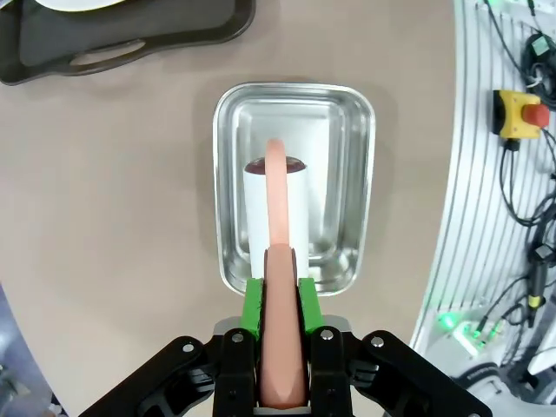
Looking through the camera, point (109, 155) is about 11.3 in away.
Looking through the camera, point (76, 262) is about 12.7 in away.
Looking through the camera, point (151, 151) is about 11.4 in away.
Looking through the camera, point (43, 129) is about 10.6 in away.
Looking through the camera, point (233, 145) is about 11.2 in away.
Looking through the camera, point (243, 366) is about 3.6 in away.
